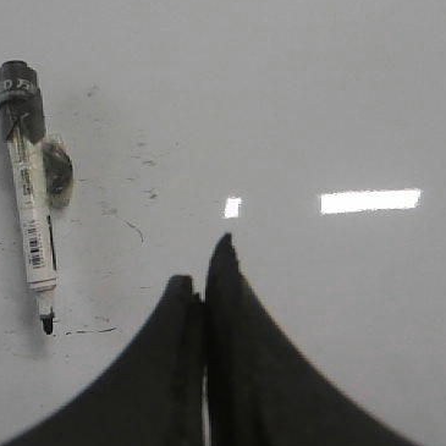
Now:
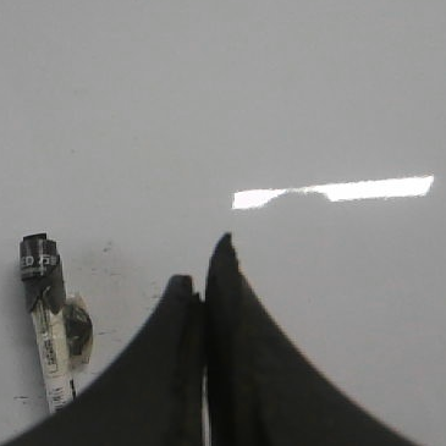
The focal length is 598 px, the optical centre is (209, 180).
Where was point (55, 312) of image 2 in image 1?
[34, 142]
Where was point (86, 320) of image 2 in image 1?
[66, 161]
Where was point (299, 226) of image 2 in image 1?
[294, 78]
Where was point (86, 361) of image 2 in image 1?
[65, 203]
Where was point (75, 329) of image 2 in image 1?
[54, 167]
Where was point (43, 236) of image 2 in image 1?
[23, 63]
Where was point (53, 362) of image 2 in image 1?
[29, 192]
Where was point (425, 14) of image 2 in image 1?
out of view
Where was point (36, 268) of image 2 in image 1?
[14, 91]
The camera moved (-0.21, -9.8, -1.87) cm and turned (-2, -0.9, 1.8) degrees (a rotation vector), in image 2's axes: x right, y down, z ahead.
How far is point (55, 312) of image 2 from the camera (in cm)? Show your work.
Same point in image 1: (34, 142)
Lens distortion: small
Corrected for the turn = (34, 142) rotated by (2, 0.9, -1.8) degrees = (42, 127)
Parallax in y = 127 - 312 = -185 px
Pixels from centre = 127 - 180 = -53 px
Depth = (focal length * move down - pixels from centre * move ahead) / parallax = (598 * (-9.8) - (-53) * (-1.87)) / (-185) = (-5860.4 - 99.11) / (-185) = -5959.51 / (-185) = 32.2 cm
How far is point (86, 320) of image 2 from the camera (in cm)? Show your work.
Same point in image 1: (66, 161)
Lens distortion: small
Corrected for the turn = (66, 161) rotated by (2, 0.9, -1.8) degrees = (75, 145)
Parallax in y = 145 - 320 = -175 px
Pixels from centre = 145 - 180 = -35 px
Depth = (focal length * move down - pixels from centre * move ahead) / parallax = (598 * (-9.8) - (-35) * (-1.87)) / (-175) = (-5860.4 - 65.45) / (-175) = -5925.85 / (-175) = 33.9 cm
